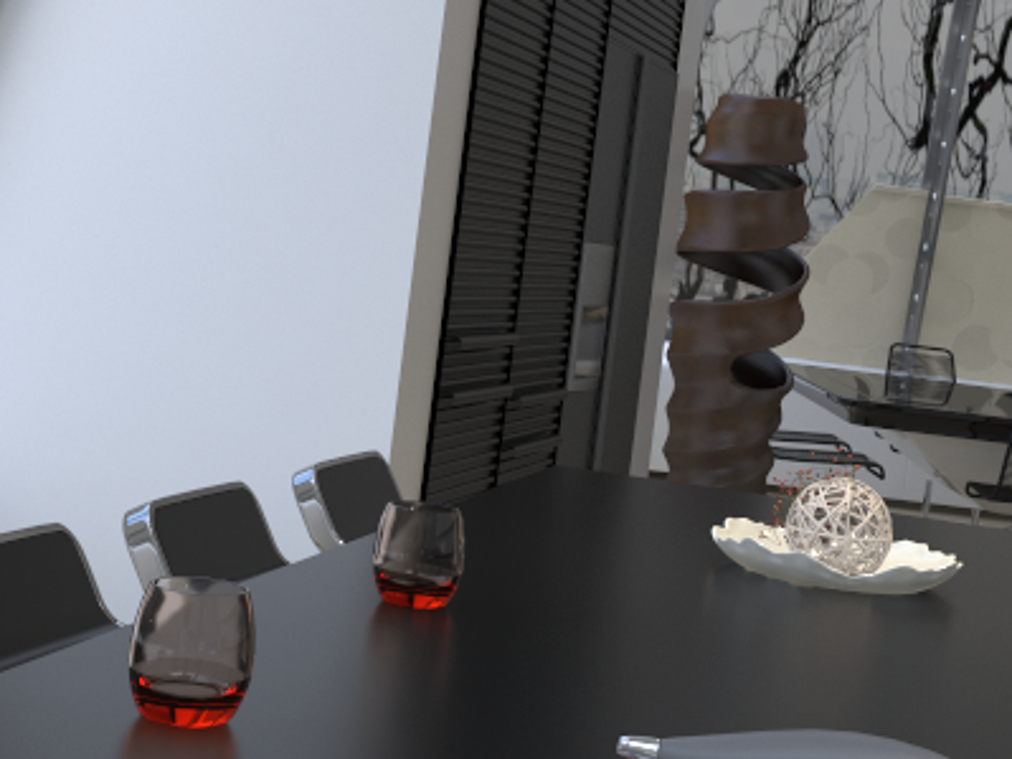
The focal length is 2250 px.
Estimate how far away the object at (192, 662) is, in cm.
175.3
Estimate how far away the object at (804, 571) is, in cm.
301.2
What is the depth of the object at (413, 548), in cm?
239.9
